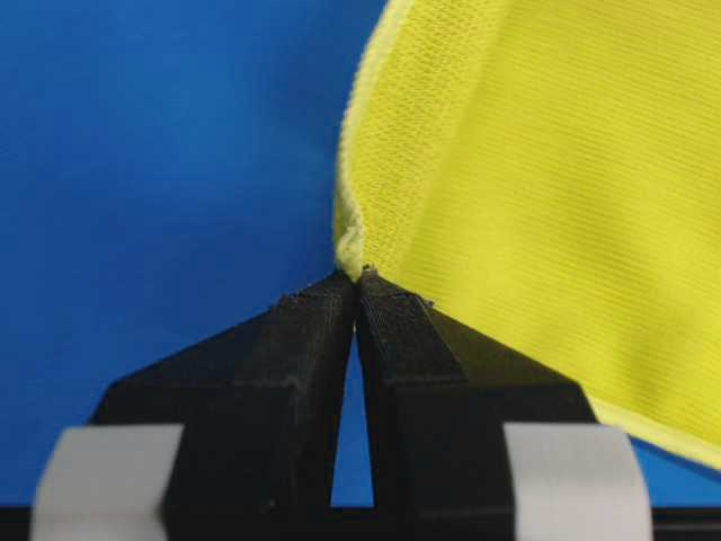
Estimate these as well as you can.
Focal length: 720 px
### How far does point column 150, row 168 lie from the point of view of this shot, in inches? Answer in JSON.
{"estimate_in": 8.3}

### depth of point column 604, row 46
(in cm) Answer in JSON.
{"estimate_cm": 18.2}

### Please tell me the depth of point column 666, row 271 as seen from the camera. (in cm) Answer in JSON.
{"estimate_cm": 17.8}

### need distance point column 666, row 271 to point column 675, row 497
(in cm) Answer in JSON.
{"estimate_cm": 5.8}

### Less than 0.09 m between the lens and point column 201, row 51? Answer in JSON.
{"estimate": false}

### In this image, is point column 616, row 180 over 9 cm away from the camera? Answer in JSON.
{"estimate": true}

